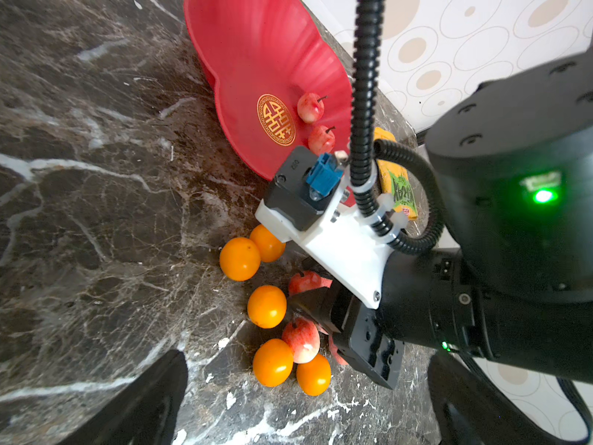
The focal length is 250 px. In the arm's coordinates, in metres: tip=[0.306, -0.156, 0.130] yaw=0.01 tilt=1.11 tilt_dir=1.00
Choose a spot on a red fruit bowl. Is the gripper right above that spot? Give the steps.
Red fruit bowl: pixel (266, 56)
Spot straight below the gripper: (176, 348)
Error right in the picture ≈ 0.046 m
Error up in the picture ≈ 0.300 m
Picture right, in the arm's axes = (cos(yaw), sin(yaw)) = (cos(0.01), sin(0.01)) = (1.000, 0.010)
Picture up, in the arm's axes = (-sin(yaw), cos(yaw)) = (-0.010, 1.000)
Move = error right × picture right + error up × picture up = 0.046 × (1.000, 0.010) + 0.300 × (-0.010, 1.000) = (0.043, 0.300) m
New position = tip + move = (0.306, -0.156) + (0.043, 0.300) = (0.349, 0.144) m
Distance to move = √(0.043² + 0.300²) = 0.303 m
Lined up (within 0.02 m)? 0.303 ≥ 0.02, so no
